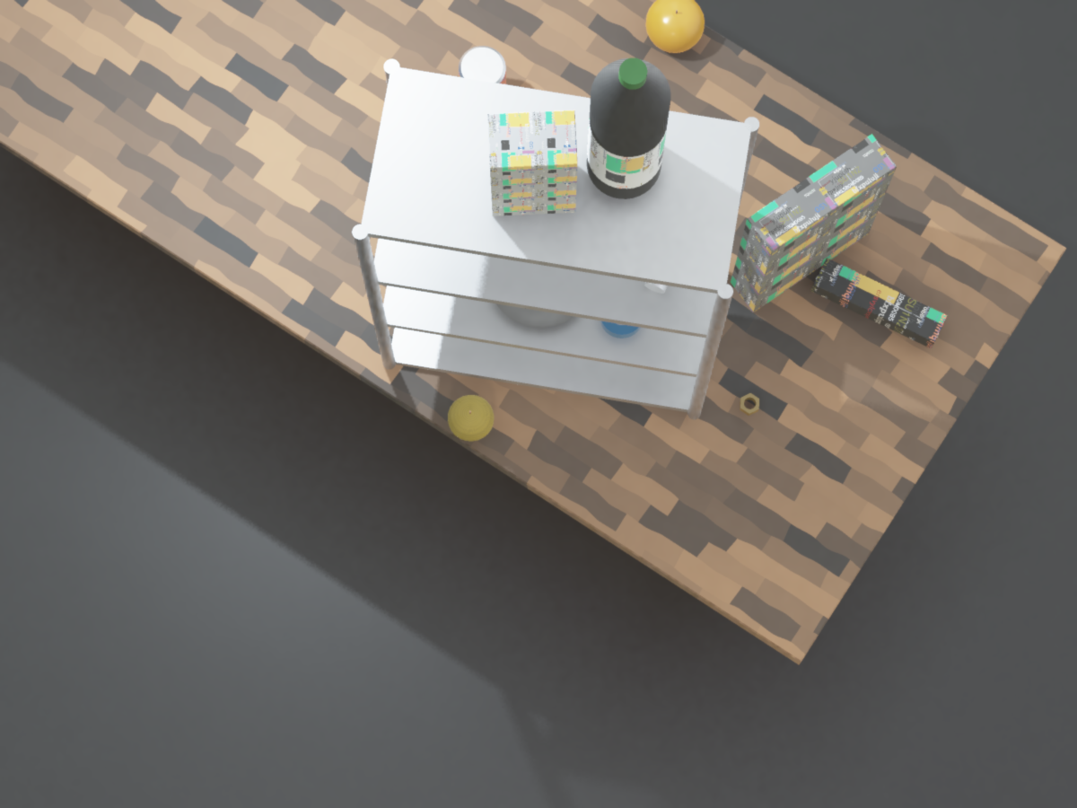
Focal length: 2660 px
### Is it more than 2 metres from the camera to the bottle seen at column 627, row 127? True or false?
true

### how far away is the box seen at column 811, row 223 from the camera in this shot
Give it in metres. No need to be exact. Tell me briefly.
The depth is 3.5 metres.

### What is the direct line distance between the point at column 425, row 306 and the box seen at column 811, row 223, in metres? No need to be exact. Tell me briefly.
0.5 metres

